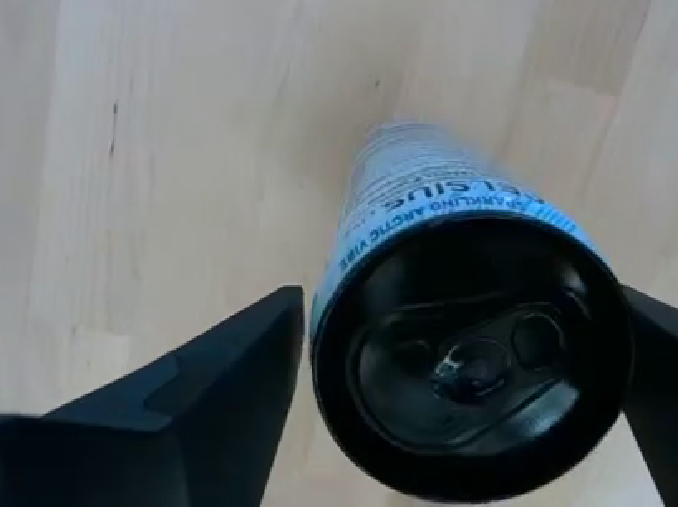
What's the straight-line gap from fingertip to the tall white can located at 461,325? Measure in cm. Use a full sentence.
Measured from the fingertips, the tall white can located at 461,325 is 2.2 centimeters away.
